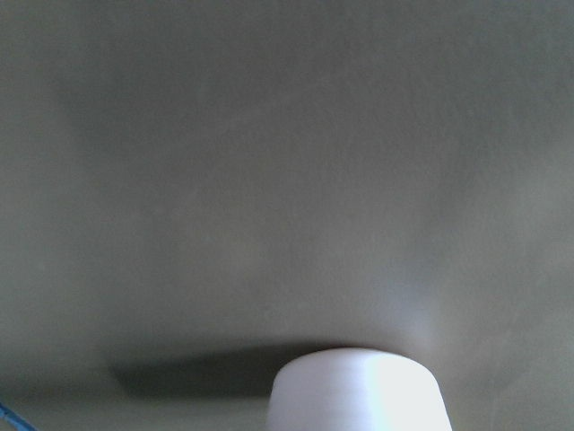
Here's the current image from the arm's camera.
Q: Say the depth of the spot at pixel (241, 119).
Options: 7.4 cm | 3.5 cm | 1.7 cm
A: 7.4 cm
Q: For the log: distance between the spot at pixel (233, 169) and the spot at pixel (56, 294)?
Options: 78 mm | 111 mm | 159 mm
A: 78 mm
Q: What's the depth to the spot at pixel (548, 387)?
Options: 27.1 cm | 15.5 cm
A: 15.5 cm
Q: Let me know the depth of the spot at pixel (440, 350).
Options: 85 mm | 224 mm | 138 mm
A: 138 mm
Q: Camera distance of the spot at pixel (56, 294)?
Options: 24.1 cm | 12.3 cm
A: 12.3 cm
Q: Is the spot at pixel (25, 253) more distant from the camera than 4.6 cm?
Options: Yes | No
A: Yes
